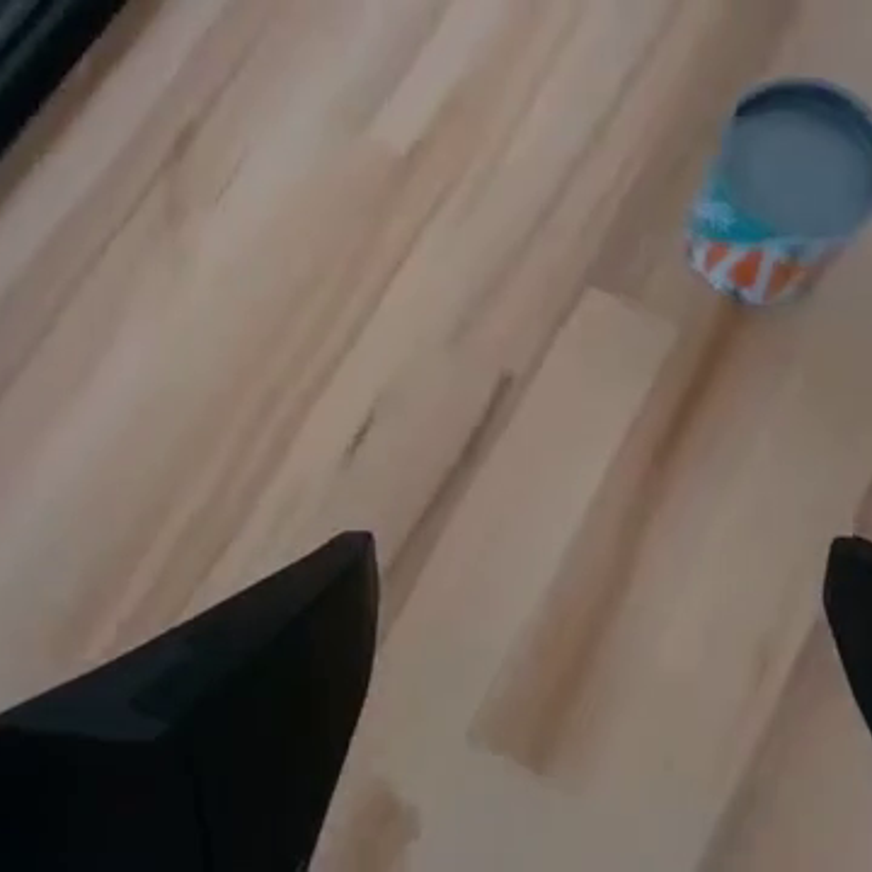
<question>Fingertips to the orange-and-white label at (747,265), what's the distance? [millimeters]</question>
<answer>Approximately 216 millimeters.</answer>
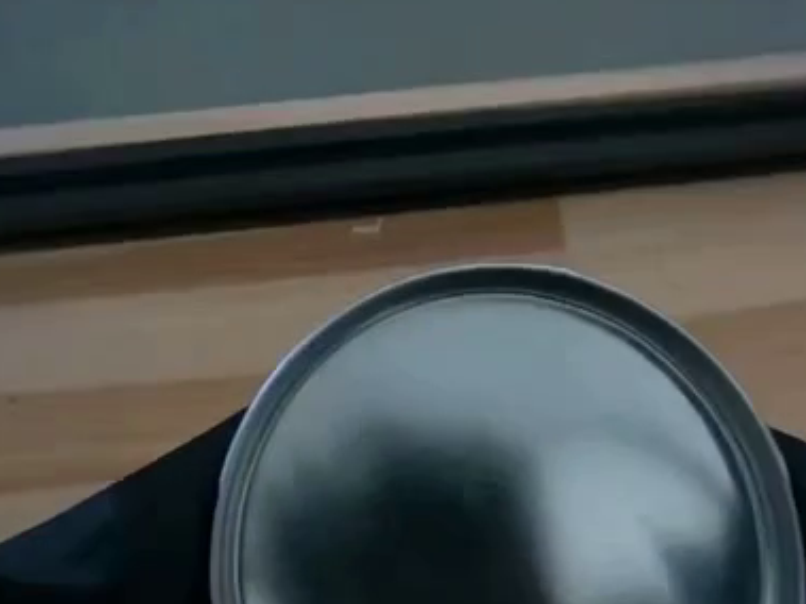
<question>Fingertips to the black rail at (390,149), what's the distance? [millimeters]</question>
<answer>Approximately 110 millimeters.</answer>
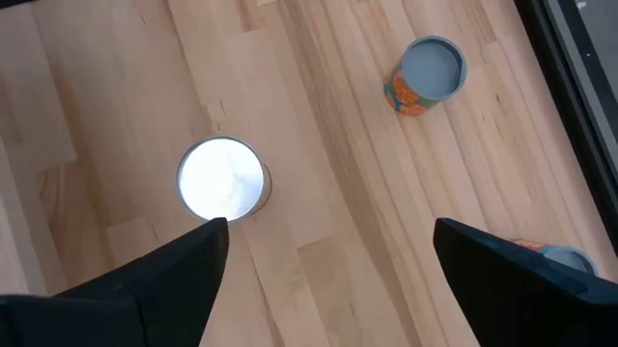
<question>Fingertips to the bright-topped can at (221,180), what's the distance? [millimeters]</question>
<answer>Approximately 151 millimeters.</answer>
